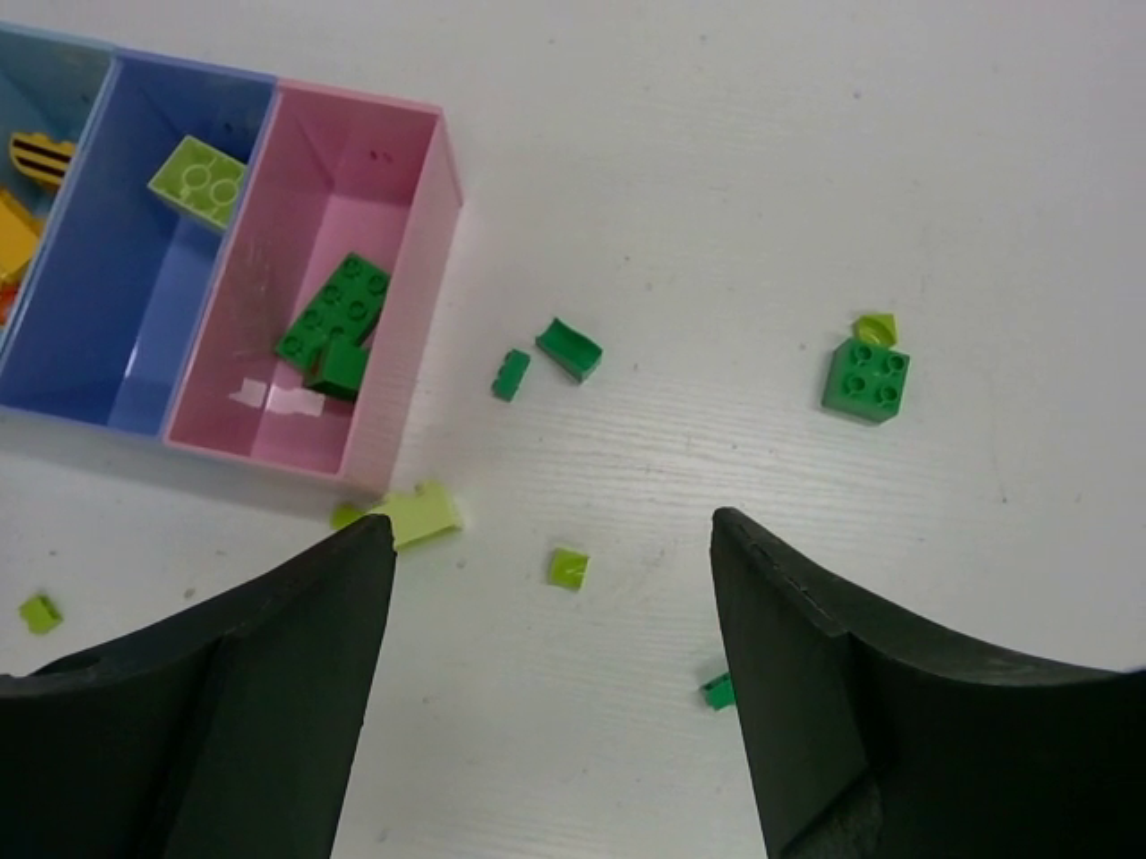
Q: Dragging the periwinkle bin @ (135, 287) to the right in the image: away from the centre or toward the centre?
A: toward the centre
Q: To move the periwinkle bin @ (135, 287) farther from the frame's centre, would a left or right pan of the camera help?
A: right
